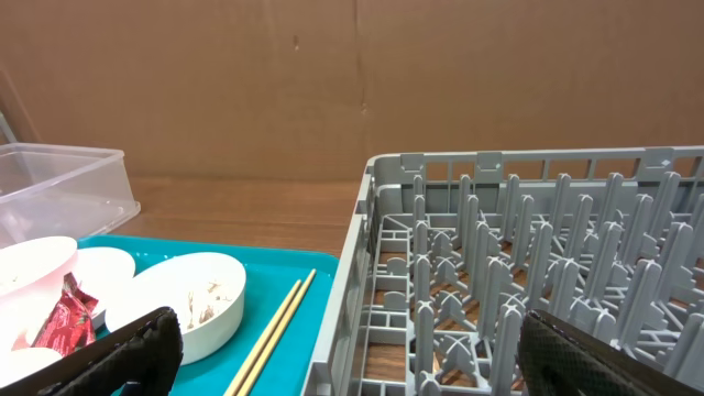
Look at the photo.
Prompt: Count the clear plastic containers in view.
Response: Just one

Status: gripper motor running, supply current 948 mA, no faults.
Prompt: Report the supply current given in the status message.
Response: 948 mA

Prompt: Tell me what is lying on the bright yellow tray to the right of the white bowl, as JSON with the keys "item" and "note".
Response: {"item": "a pair of chopsticks", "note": "the tray is teal, not yellow"}

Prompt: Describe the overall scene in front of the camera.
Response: A tray holding white dishes, a pair of chopsticks and a shiny red wrapper sits on a wooden surface beside a grey dish rack with rows of upright prongs. A clear plastic container is behind the tray on the left, and a plain brown panel fills the background. Dark gripper fingers show at the bottom edge.

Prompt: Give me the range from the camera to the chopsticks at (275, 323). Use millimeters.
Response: 339

